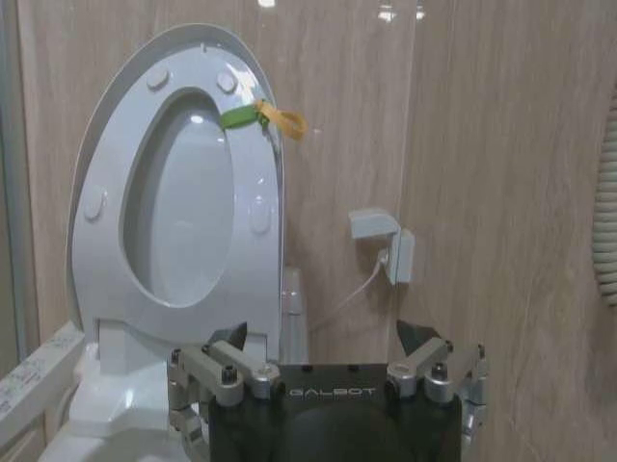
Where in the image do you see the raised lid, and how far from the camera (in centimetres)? (207, 37), 62.3 cm
